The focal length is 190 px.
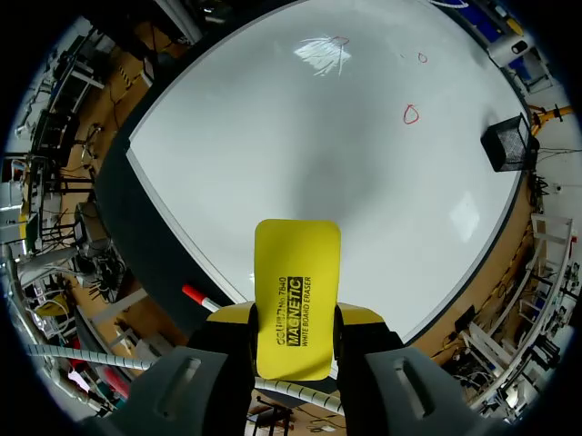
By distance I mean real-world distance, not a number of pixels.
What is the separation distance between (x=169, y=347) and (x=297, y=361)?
170.6cm

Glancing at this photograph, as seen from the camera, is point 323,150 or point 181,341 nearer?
point 323,150

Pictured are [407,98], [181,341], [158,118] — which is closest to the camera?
[407,98]

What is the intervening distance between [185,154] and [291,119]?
0.501ft

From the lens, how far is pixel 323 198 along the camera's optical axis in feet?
0.72

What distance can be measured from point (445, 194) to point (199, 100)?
379 mm

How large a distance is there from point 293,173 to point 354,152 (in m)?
0.08

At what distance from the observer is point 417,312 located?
22.7 centimetres

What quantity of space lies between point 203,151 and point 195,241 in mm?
121

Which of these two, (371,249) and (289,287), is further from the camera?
(371,249)

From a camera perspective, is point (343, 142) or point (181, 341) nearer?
point (343, 142)

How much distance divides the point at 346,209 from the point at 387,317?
17.0 centimetres

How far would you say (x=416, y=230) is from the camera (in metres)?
0.22

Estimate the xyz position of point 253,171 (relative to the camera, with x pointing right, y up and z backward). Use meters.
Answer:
(-0.051, 0.061, -0.221)

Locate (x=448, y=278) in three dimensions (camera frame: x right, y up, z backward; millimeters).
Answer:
(238, -87, -218)

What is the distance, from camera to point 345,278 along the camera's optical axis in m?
0.23

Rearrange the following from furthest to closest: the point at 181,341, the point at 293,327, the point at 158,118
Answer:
1. the point at 181,341
2. the point at 158,118
3. the point at 293,327

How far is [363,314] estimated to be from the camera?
0.273ft

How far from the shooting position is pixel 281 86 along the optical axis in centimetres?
20.7

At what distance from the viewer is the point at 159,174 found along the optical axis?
0.23 m

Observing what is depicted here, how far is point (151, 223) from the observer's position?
0.24 meters

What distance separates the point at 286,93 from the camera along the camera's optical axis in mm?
208

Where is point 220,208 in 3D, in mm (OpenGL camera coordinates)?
(-94, 17, -227)
